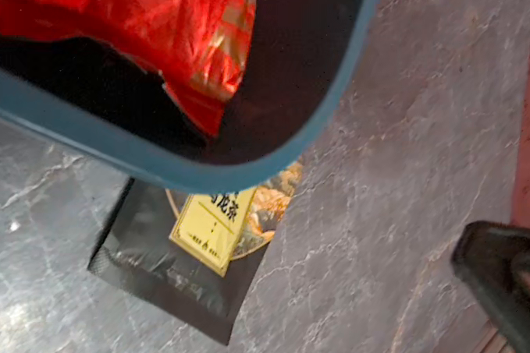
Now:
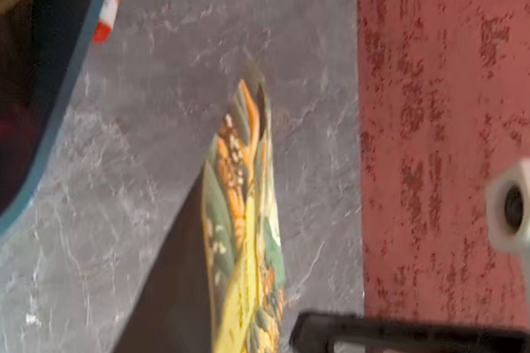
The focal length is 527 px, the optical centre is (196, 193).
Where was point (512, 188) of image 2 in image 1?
moved
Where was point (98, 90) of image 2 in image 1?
out of view
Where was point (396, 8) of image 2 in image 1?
out of view
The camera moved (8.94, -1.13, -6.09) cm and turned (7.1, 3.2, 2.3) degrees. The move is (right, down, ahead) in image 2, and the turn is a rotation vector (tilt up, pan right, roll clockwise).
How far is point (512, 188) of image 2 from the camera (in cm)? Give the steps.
Same point in image 1: it moved, so can't triangulate
Depth by eye: about 22.2 cm
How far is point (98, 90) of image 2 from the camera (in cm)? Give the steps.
Same point in image 1: out of view, so can't triangulate
Depth by eye: about 29.4 cm
